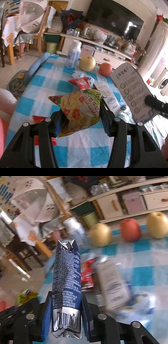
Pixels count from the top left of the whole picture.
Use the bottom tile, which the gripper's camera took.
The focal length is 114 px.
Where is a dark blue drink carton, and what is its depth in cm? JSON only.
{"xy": [67, 281], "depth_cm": 11.3}
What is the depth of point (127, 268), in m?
0.27
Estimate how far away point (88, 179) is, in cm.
99.2
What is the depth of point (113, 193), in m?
0.99
